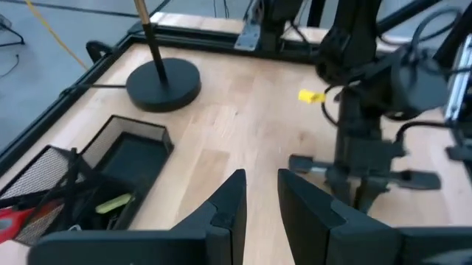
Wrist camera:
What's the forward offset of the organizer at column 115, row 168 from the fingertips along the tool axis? ~9.7 inches.
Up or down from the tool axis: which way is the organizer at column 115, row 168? Down.
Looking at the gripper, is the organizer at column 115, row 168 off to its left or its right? Left.
